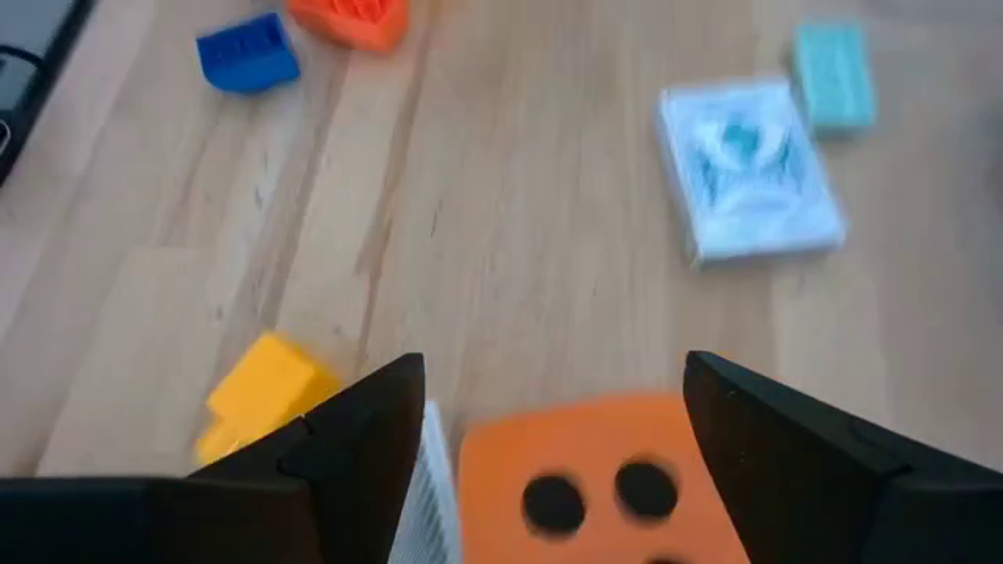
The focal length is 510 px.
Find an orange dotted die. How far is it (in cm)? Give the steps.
Location: (364, 24)
Opposite edges: (303, 26), (406, 26)
Size in pixels = 406 − 303 = 103 px
Actual size ≈ 6.3 cm
Depth = focal length × actual size ÷ size in pixels = 510 × 6.3 ÷ 103 = 31.2 cm
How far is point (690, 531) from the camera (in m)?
0.194
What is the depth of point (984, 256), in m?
0.233
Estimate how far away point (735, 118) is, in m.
0.247
